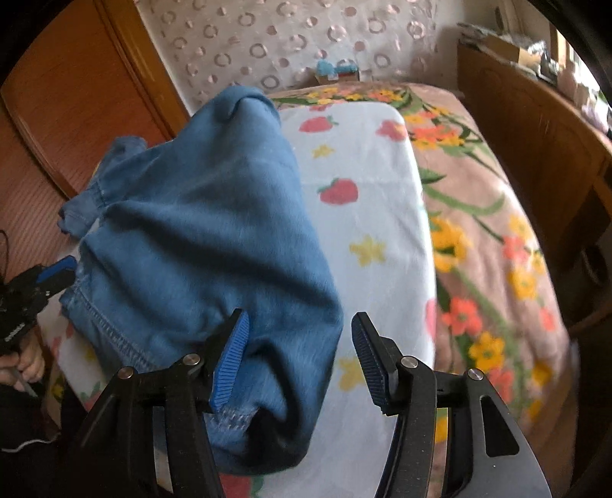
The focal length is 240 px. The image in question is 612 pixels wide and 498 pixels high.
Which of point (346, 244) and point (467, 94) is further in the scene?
point (467, 94)

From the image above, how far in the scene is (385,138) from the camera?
228 mm

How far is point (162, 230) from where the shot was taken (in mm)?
145

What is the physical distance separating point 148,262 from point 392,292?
0.541 ft

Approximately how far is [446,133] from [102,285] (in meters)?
0.95

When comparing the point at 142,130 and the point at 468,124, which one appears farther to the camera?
the point at 142,130

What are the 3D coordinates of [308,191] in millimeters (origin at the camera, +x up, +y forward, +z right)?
(55, 204, 8)

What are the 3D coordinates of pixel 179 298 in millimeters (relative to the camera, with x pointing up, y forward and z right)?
(-27, 128, -72)

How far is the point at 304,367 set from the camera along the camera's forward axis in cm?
10.6

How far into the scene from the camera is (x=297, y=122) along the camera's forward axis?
28.8cm

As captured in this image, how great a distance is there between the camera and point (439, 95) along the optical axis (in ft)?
2.71

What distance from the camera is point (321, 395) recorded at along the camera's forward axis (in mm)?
106

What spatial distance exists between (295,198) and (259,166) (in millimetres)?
32

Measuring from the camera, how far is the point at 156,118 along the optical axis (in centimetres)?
101.2

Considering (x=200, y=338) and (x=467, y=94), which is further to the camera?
(x=467, y=94)

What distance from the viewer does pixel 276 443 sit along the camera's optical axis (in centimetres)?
9.0

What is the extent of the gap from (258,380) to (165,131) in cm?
149.6

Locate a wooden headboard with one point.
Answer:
(77, 96)

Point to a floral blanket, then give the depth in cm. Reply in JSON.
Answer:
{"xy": [478, 230], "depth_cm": 41.1}
